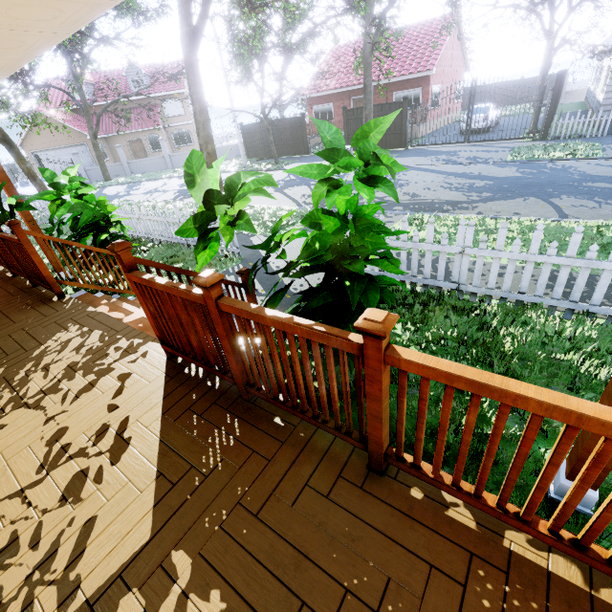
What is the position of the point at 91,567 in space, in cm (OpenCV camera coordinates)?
(-112, 137, 160)

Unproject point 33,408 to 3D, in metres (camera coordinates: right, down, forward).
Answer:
(-2.37, 0.89, 2.66)

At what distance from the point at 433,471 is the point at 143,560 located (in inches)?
61.9

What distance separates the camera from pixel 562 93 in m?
27.8

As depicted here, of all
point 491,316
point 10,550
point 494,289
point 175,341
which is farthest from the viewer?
point 494,289

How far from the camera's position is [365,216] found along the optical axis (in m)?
2.38

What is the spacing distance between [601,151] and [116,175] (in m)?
33.1

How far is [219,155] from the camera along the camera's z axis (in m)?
28.3

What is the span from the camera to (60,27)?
2850 mm

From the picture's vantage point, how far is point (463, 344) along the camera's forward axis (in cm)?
368

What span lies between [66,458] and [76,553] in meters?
0.74

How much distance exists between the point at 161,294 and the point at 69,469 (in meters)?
1.35

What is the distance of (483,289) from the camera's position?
4391 mm

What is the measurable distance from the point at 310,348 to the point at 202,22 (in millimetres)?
10742

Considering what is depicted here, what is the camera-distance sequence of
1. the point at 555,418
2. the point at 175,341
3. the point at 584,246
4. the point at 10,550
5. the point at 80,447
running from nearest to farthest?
1. the point at 555,418
2. the point at 10,550
3. the point at 80,447
4. the point at 175,341
5. the point at 584,246

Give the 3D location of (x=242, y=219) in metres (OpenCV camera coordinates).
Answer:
(-0.68, -0.92, 3.27)

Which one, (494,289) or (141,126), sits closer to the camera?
(494,289)

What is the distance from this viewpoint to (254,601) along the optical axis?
4.59ft

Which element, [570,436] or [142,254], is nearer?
[570,436]

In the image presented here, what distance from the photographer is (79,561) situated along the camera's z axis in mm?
1630

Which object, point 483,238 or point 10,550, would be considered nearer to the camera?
point 10,550

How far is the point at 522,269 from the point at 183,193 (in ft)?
53.7

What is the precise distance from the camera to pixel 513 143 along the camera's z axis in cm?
1490
